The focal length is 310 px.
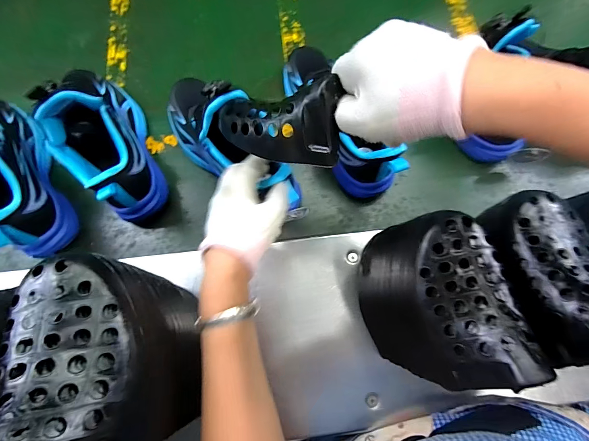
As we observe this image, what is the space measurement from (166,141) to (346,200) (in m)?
0.294

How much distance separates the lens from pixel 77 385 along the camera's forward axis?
19.4cm

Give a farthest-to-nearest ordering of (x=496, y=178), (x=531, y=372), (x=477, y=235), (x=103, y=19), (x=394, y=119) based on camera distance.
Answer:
1. (x=103, y=19)
2. (x=496, y=178)
3. (x=477, y=235)
4. (x=531, y=372)
5. (x=394, y=119)

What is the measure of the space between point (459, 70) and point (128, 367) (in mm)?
280

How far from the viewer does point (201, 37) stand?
546mm

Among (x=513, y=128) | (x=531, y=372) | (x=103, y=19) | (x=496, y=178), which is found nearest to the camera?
(x=513, y=128)

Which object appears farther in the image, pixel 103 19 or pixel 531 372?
pixel 103 19

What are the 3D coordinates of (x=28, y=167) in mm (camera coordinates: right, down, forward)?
(-347, -69, 411)

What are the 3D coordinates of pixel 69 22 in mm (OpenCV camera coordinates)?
(-391, -345, 548)

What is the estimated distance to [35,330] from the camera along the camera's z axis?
204 mm

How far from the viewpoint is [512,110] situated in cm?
16.6

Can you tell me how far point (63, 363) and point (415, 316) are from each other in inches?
10.78

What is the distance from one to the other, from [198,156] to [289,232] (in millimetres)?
173

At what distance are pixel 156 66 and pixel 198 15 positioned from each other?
0.124 m

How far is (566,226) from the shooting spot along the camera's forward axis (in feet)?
0.878

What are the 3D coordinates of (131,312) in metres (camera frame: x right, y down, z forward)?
(-0.121, 0.069, 0.234)

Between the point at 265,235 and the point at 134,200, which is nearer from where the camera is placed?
the point at 265,235

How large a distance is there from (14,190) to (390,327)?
1.524 ft

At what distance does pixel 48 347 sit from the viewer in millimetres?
202

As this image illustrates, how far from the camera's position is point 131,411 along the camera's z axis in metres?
0.217

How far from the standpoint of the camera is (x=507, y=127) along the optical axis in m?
0.172

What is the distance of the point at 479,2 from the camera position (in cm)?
132.5

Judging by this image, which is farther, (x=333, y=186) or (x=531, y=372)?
(x=333, y=186)
